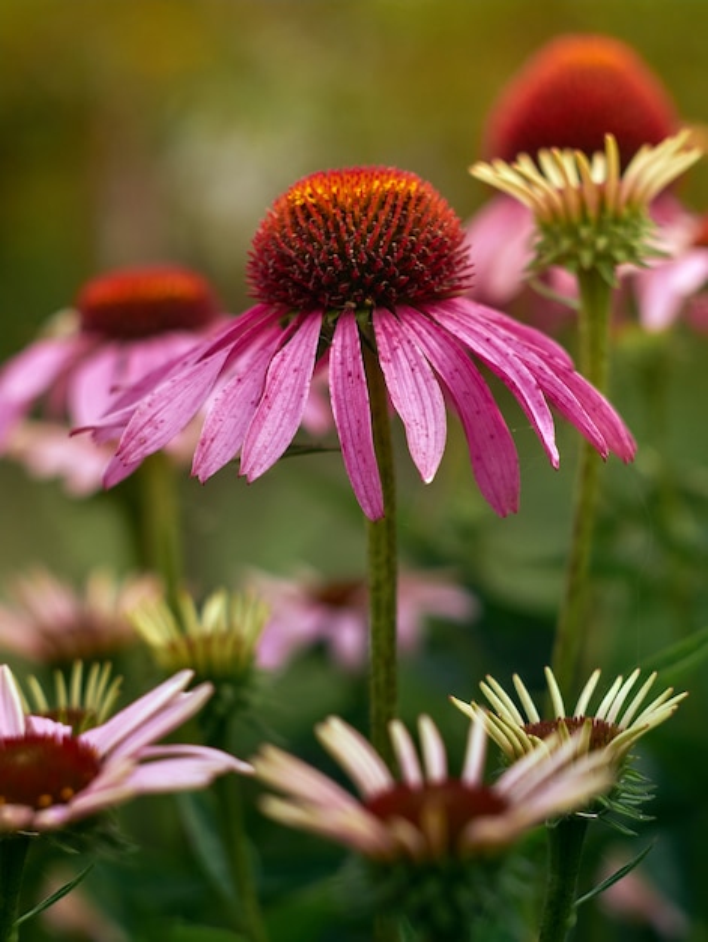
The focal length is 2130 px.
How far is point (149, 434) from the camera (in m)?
0.328
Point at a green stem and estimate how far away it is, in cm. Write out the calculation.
Pixel: (585, 485)
Endpoints: (567, 692), (597, 274)
Span in the image = √((597 - 567)² + (692 - 274)²) = 419 px
Real span ≈ 7.1 cm
Distance = focal length × real span / span in the image = 2130 × 7.1 / 419 = 36.1 cm
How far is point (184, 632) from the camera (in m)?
0.394
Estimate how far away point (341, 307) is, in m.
0.342
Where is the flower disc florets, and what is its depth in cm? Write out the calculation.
Pixel: (358, 243)
Endpoints: (251, 252), (463, 235)
Span in the image = √((463 - 251)² + (252 - 235)²) = 213 px
Real span ≈ 3.5 cm
Distance = focal length × real span / span in the image = 2130 × 3.5 / 213 = 35.0 cm
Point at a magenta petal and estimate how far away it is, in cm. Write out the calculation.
Pixel: (354, 416)
Endpoints: (340, 316), (370, 519)
Span in the image = √((370 - 340)² + (519 - 316)²) = 205 px
Real span ≈ 3.1 cm
Distance = focal length × real span / span in the image = 2130 × 3.1 / 205 = 32.2 cm
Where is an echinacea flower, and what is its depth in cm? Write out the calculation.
Pixel: (361, 312)
Endpoints: (118, 402), (559, 348)
Span in the image = √((559 - 118)² + (402 - 348)²) = 444 px
Real span ≈ 7.0 cm
Distance = focal length × real span / span in the image = 2130 × 7.0 / 444 = 33.6 cm
